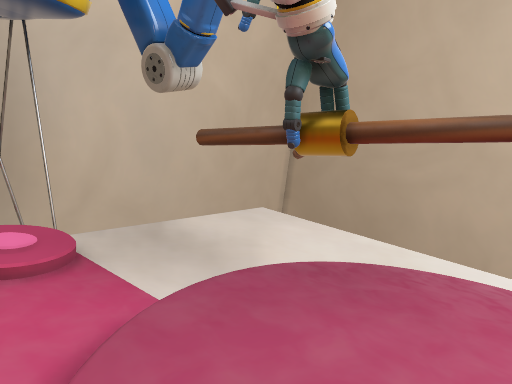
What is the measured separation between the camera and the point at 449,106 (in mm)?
1954

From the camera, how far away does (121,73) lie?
1.52m

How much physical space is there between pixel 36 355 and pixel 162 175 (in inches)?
59.00

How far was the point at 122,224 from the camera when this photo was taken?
1.66 metres

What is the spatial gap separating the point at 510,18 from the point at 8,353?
2176 mm

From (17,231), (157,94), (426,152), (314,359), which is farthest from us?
(426,152)

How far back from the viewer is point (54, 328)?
0.35 meters

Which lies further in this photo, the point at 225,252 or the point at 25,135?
the point at 25,135

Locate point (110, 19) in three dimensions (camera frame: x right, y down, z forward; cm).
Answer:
(-52.6, -62.3, 144.2)

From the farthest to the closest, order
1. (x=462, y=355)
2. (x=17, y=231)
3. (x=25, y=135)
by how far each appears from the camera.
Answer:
1. (x=25, y=135)
2. (x=17, y=231)
3. (x=462, y=355)

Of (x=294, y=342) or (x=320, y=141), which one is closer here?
(x=294, y=342)

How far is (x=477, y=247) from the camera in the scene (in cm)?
191.4

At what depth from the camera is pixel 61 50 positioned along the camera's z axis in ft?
4.37

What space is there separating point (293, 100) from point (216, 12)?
0.36m

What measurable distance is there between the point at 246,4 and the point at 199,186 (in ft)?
5.10

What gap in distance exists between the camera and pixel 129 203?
167.0 cm

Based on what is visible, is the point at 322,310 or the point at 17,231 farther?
the point at 17,231

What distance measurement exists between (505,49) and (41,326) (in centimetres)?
209.7

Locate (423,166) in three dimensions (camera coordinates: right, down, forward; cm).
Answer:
(85.8, -13.1, 204.5)

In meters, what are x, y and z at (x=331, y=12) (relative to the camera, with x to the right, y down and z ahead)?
(0.079, -0.187, 0.417)

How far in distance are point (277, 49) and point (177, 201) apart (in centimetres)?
103.2

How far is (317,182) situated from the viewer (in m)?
2.43

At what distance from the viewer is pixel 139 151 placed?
1655 mm
